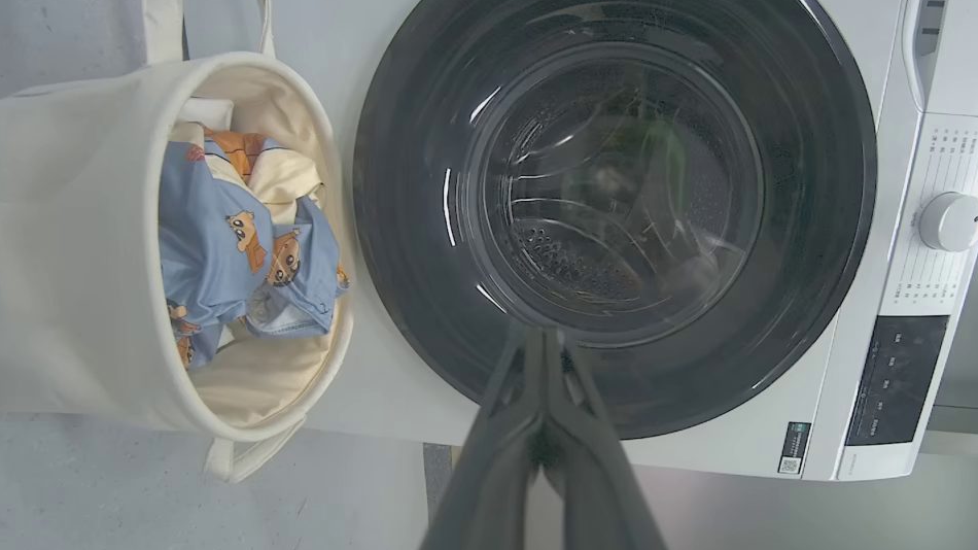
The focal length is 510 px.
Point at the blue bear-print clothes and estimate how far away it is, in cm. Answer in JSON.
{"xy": [230, 246], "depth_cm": 34.7}
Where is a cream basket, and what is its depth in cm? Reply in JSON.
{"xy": [45, 237], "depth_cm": 31.4}
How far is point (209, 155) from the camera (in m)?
0.366
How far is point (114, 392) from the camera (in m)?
0.339
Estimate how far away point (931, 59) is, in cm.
42.8
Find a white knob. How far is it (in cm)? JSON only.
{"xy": [949, 221], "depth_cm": 45.4}
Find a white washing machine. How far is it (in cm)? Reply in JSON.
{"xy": [971, 41], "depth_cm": 42.1}
